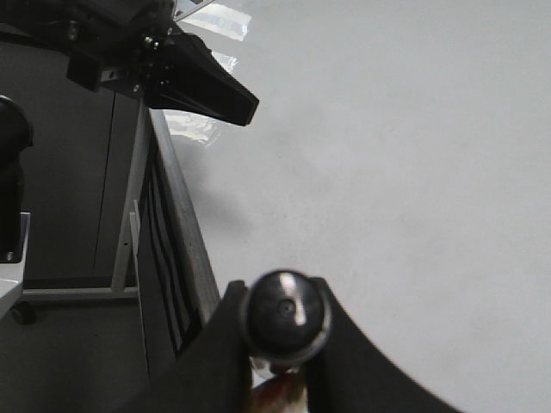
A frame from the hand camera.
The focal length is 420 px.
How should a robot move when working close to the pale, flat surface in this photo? Slowly, without scraping it
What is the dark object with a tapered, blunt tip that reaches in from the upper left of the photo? A black mechanical arm or gripper part
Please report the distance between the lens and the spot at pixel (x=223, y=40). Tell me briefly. The camera is separated from the spot at pixel (x=223, y=40) by 68 cm.
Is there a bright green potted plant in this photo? No, there is no potted plant in view.
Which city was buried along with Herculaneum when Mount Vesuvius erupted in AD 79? Pompeii was buried in that eruption.
